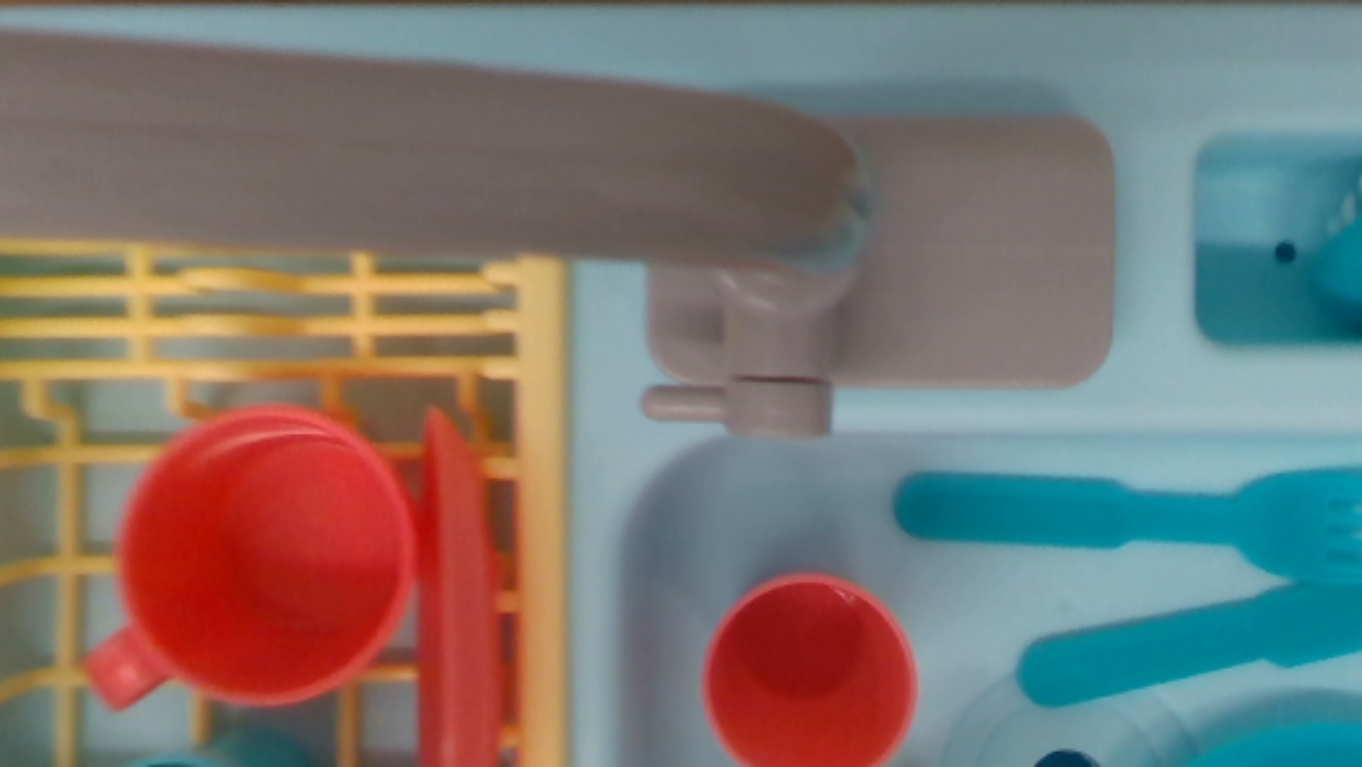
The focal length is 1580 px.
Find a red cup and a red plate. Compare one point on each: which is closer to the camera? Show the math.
Red cup: pixel (269, 526), depth ≈ 35.1 cm
Red plate: pixel (458, 630), depth ≈ 26.4 cm
Compare the depths: 26.4 < 35.1
Closer: red plate
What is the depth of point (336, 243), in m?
0.140
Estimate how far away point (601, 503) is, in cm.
29.9
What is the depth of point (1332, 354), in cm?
29.4
